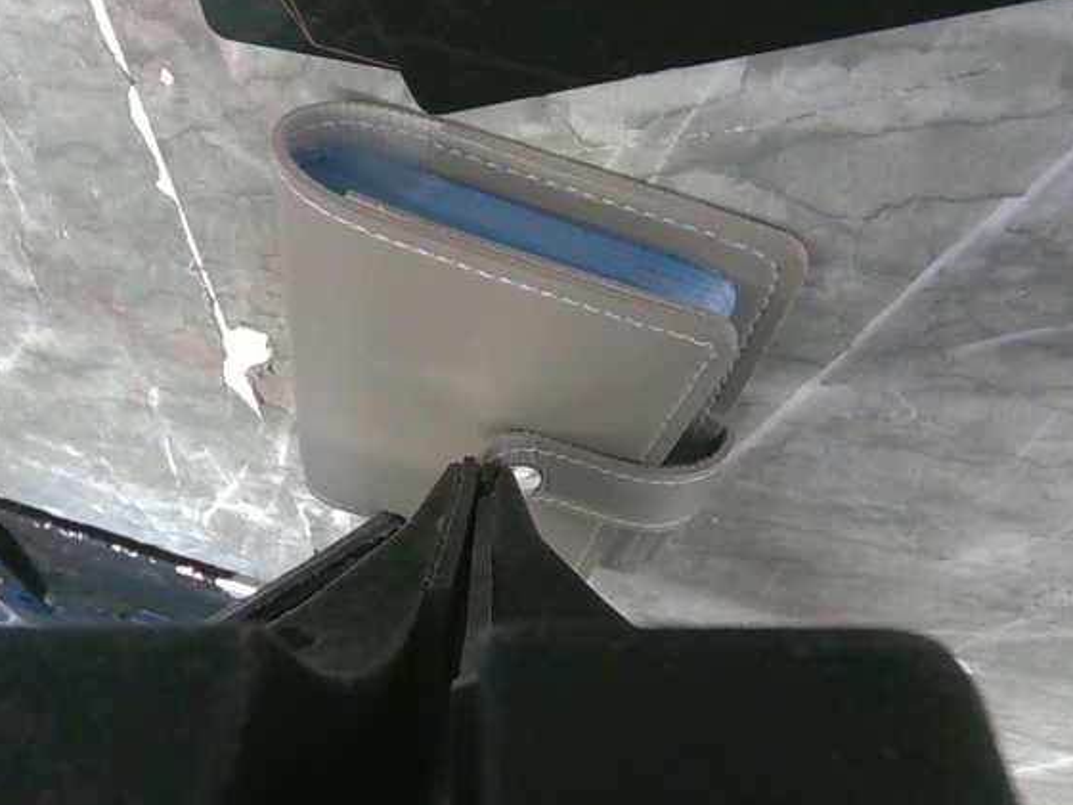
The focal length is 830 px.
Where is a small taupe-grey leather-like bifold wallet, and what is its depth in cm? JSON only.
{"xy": [538, 308], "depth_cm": 12.7}
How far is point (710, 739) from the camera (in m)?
0.030
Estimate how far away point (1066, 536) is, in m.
0.147
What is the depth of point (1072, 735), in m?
0.196
